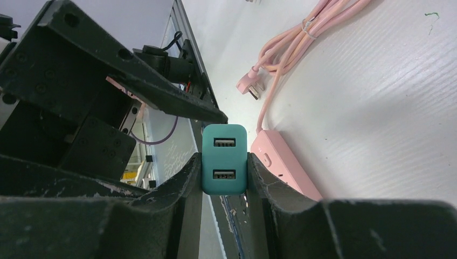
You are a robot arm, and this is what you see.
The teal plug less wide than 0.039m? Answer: yes
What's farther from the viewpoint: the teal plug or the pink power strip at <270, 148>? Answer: the pink power strip
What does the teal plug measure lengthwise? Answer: 0.039m
